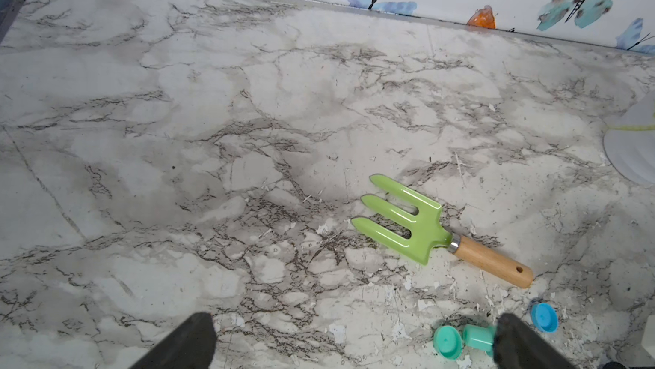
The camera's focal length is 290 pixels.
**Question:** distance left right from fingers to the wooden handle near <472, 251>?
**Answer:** Right by 12.7 cm

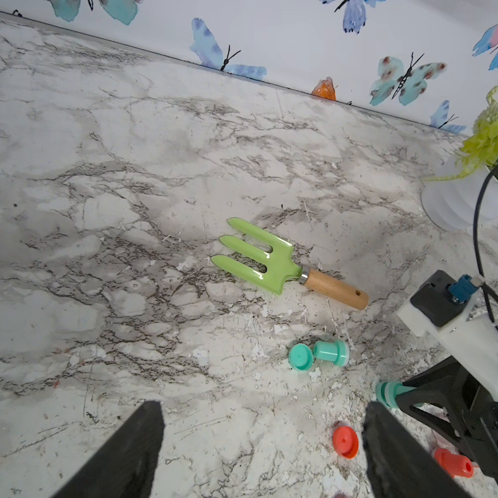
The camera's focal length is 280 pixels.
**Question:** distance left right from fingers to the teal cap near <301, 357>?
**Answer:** Right by 4.6 cm

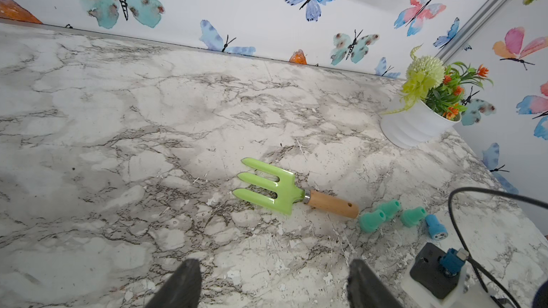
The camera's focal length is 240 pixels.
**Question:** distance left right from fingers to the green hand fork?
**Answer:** Right by 2.9 cm

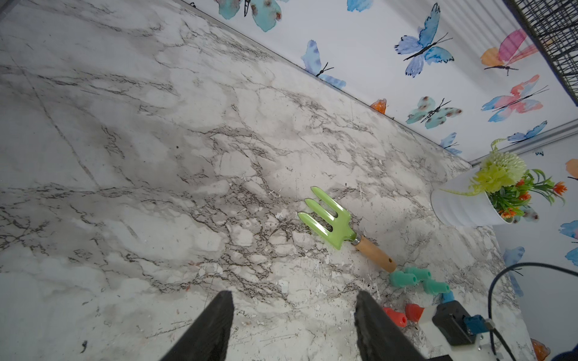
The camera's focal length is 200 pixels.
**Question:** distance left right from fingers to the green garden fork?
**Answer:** Right by 8.4 cm

